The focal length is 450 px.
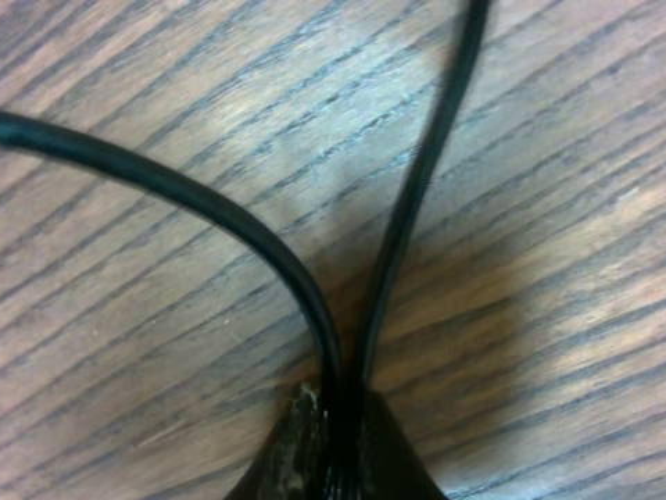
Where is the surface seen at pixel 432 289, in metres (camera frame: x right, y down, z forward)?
(0.021, 0.008, 0.096)

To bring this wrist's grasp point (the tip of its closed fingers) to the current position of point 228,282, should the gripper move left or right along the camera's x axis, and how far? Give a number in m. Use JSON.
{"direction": "left", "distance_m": 0.027}

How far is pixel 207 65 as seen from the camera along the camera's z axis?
3.92 inches

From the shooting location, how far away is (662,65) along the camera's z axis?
0.089 meters

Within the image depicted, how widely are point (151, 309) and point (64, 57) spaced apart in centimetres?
6.0

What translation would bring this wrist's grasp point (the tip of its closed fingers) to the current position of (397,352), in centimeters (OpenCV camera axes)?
(1.0, -1.2, 0.2)

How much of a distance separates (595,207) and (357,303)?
0.054m

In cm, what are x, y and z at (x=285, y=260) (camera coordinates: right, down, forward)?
(-1.0, 0.2, 9.8)

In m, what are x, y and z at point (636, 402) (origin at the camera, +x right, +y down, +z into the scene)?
(0.064, 0.032, 0.092)

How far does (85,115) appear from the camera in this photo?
103 millimetres

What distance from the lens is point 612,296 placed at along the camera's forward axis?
3.60 inches

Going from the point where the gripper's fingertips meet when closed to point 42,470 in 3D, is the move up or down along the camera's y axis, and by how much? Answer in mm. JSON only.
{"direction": "down", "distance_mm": 17}

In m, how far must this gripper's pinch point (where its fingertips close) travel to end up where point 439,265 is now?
0.036

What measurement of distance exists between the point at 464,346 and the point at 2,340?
10.6 centimetres

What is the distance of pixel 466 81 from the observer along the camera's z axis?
9.3cm

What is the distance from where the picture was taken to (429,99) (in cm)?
9.4

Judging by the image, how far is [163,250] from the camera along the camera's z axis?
0.102 meters

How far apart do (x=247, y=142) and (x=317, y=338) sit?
45 millimetres

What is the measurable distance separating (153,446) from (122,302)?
0.034m

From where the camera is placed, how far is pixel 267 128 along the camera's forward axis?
0.098 meters

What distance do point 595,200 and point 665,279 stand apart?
0.022 metres

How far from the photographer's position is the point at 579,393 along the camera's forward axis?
9.3 cm
